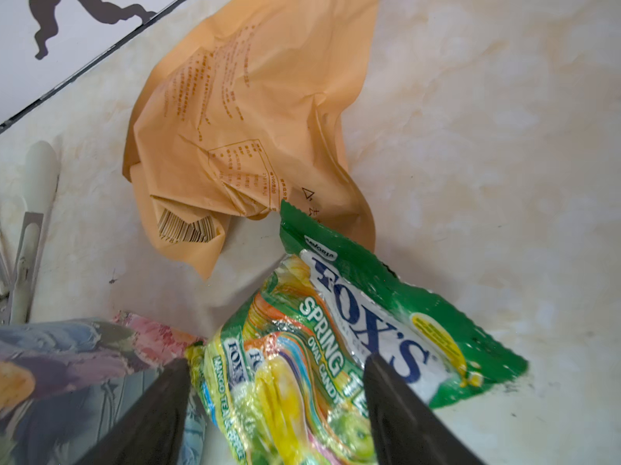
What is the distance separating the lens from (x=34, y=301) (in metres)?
0.281

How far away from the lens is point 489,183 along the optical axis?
0.180 metres

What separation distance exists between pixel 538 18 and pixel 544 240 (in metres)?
0.138

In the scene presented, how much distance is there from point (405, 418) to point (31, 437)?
0.450 feet

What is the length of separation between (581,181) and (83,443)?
0.939 ft

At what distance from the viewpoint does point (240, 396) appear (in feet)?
0.497

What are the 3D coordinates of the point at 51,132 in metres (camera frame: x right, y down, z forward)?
(-0.376, -0.136, 0.325)

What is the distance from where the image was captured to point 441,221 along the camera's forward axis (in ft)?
0.602

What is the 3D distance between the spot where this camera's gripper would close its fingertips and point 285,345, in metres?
0.051

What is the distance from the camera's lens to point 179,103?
0.542 ft

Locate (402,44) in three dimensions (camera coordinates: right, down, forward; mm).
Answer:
(70, -137, 208)

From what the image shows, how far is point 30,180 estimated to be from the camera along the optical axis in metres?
0.280

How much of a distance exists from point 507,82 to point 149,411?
0.249 metres

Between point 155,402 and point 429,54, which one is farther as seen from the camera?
point 429,54

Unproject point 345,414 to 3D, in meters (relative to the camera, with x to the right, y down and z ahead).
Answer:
(0.016, 0.083, 0.135)

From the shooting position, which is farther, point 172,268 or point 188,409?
point 172,268

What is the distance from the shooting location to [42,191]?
28.8cm

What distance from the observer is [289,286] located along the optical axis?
15.5cm

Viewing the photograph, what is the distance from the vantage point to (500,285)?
17.1cm

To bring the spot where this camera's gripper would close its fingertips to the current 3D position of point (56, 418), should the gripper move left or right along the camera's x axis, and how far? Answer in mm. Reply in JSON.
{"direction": "left", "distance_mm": 95}

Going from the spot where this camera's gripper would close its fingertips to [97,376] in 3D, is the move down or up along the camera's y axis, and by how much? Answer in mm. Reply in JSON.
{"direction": "down", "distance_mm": 25}

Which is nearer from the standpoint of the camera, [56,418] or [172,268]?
[56,418]

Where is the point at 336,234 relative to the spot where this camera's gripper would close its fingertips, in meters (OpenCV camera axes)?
(0.028, -0.046, 0.052)

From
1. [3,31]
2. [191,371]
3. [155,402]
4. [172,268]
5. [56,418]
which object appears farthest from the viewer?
[3,31]

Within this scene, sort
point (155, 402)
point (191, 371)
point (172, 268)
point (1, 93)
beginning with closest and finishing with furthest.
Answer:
point (155, 402) < point (191, 371) < point (172, 268) < point (1, 93)

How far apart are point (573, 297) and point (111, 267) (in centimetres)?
36.5

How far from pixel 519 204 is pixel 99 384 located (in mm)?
253
